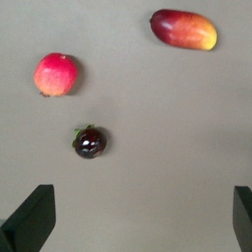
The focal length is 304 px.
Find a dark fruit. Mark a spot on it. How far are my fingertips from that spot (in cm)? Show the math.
Where the fingertips would meet: pixel (143, 201), depth ≈ 16.4 cm
Dark fruit: pixel (91, 142), depth ≈ 56.3 cm
Forward = object depth - fingertip depth = 56.3 - 16.4 = 39.9 cm
Right of the fingertips ≈ -12.3 cm
Down from the fingertips ≈ 4.1 cm
Total distance = sqrt(forward^2 + right^2 + down^2) = sqrt(39.9^2 + (-12.3)^2 + 4.1^2) = 42.0 cm
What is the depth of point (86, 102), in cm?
60.4
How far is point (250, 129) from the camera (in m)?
0.586
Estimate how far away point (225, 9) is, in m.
0.566
